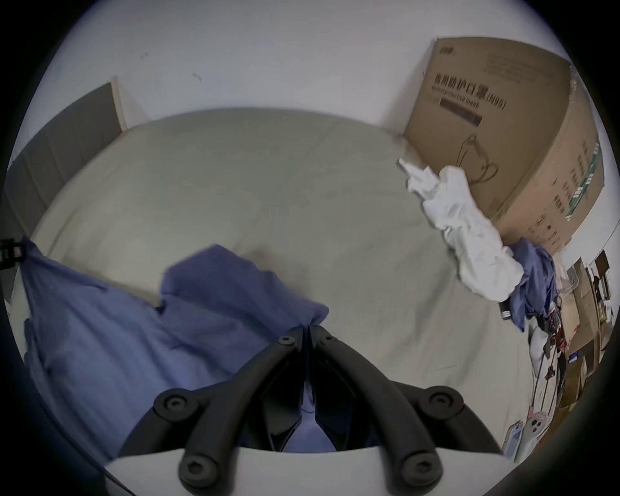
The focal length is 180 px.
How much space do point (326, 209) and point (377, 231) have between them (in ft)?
0.243

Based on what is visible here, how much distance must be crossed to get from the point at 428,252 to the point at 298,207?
0.197 m

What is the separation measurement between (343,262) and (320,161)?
0.703ft

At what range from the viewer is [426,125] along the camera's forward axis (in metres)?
0.453

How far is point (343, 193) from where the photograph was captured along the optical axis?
0.270 meters

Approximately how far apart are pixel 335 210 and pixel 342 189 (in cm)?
5.3

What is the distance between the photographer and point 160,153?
11.35 inches

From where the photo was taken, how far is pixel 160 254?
0.541 ft

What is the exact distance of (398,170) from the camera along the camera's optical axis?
36.5cm

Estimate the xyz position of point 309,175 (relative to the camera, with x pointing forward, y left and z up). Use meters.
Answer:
(0.285, 0.001, 0.118)

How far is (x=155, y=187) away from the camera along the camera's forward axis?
0.224 metres

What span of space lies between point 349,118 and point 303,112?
0.186 metres

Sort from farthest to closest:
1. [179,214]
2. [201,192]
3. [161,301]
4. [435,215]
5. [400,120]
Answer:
[400,120], [435,215], [201,192], [179,214], [161,301]

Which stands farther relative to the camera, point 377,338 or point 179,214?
point 179,214

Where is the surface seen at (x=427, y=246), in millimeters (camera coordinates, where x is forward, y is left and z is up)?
(237, -175, 3)

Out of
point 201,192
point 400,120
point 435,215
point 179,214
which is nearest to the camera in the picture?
point 179,214

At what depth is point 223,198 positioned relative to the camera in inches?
8.95

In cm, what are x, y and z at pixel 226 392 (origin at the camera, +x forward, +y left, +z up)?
(4.7, 2.9, -5.1)

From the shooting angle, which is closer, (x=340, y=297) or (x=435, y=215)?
(x=340, y=297)

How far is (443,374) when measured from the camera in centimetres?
13.3

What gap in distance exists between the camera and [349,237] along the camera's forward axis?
8.71 inches

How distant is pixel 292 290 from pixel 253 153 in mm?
271

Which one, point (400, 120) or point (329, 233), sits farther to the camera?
point (400, 120)
